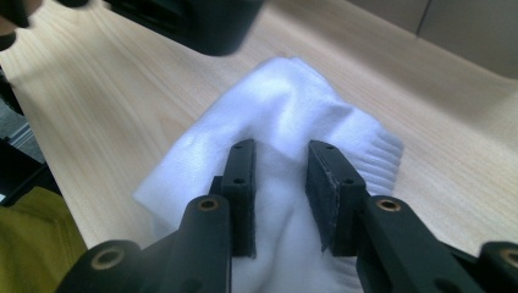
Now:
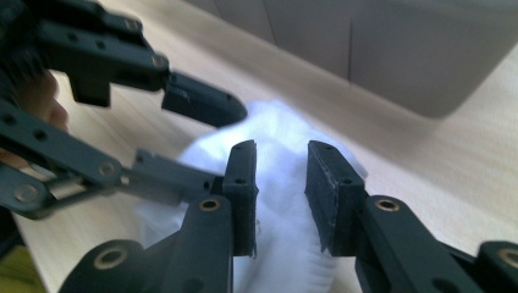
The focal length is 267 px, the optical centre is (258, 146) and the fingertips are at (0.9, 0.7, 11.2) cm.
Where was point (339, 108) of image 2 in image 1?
[401, 62]
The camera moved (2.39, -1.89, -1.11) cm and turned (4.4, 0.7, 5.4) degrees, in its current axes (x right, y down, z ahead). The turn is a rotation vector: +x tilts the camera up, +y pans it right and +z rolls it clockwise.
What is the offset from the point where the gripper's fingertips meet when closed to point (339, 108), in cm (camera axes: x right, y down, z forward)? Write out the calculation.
In image 1: (401, 62)
Lens distortion: small
Corrected for the turn = (401, 62) rotated by (-4.4, -0.7, -5.4) degrees = (386, 72)
Parallax in x = 386 - 339 = 47 px
Pixels from centre = 386 - 258 = 128 px
Depth = (focal length * move right - pixels from centre * move ahead) / parallax = (267 * 2.39 - 128 * (-1.11)) / 47 = (638.13 - (-142.08)) / 47 = 780.21 / 47 = 16.6 cm
Right of the camera = (x - centre x) * depth / focal length = (339 - 258) * 16.6 / 267 = 5.0 cm
Down from the camera = (y - centre y) * depth / focal length = (108 - 146) * 16.6 / 267 = -2.4 cm
From the fingertips = (right, down, depth) - fingertips = (5.0, -2.4, 16.6) - (0.9, 0.7, 11.2) = (4.1, -3.1, 5.4) cm
Would closing now pinch that exact spot? no
